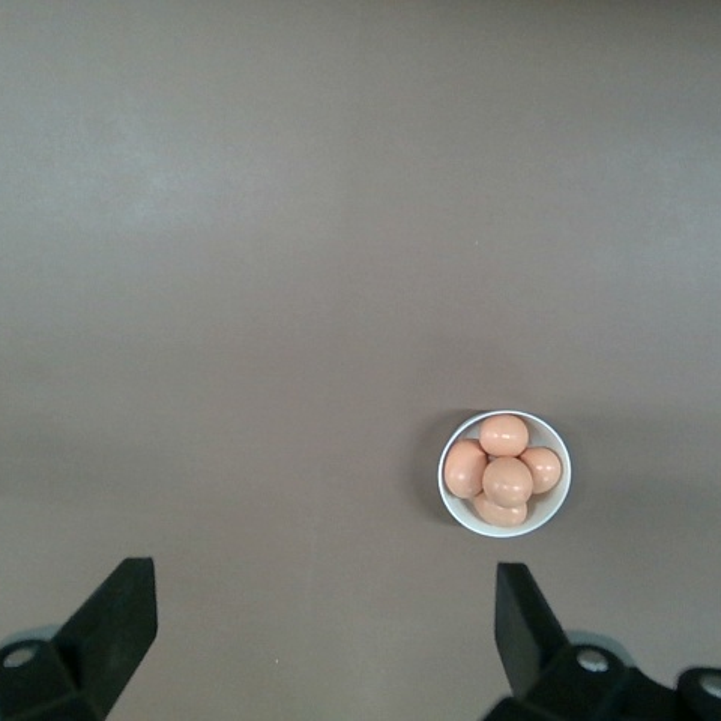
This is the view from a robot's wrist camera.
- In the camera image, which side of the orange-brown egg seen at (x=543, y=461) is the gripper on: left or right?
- left
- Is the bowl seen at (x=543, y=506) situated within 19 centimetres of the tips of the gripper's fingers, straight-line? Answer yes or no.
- no
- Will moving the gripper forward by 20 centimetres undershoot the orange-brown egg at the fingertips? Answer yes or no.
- yes
